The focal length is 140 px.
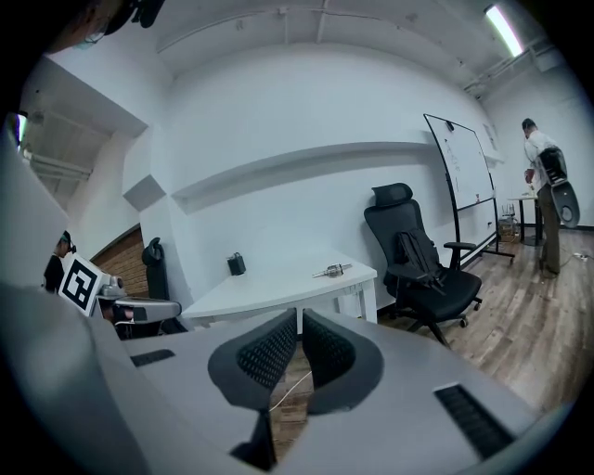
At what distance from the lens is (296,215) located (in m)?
1.094

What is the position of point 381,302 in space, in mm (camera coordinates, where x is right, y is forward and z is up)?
(816, 1181, -634)

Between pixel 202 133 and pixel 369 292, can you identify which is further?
pixel 202 133

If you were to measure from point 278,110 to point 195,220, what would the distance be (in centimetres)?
114.7

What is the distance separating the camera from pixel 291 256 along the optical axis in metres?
1.113

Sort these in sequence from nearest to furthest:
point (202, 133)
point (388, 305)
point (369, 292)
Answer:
1. point (369, 292)
2. point (202, 133)
3. point (388, 305)

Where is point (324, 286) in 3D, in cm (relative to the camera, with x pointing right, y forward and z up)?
(9.6, 49.2, -17.6)

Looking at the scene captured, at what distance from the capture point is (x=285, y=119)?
0.891 m

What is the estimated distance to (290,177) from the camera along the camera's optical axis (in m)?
1.074

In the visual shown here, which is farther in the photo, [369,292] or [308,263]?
[308,263]

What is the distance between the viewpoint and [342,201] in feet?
3.615

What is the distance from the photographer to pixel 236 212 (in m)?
1.075

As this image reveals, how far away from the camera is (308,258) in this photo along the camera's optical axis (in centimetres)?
100.8

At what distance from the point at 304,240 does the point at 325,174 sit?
56.6 cm

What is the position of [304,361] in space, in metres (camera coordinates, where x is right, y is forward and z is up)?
(0.055, 0.922, -1.000)

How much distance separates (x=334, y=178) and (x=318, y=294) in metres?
0.946

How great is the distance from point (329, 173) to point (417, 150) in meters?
1.098

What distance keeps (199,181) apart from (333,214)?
108.7 centimetres

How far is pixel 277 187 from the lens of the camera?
1075mm

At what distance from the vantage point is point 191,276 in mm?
962

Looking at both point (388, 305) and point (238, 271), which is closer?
point (238, 271)

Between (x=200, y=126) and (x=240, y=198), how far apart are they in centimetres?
75.5

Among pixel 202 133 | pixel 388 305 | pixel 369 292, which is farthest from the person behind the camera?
pixel 388 305
